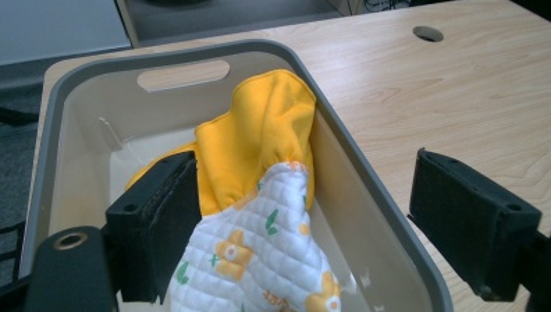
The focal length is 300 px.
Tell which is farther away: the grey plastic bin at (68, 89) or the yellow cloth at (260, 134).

The grey plastic bin.

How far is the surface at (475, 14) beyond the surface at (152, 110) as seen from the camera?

Roughly 24.4 centimeters.

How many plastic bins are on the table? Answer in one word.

One

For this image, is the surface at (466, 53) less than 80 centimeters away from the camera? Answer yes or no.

Yes.

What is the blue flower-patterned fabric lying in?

The flower-patterned fabric is white, and it's in a plastic bin.

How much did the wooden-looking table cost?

I can't tell the table's price from the photo.

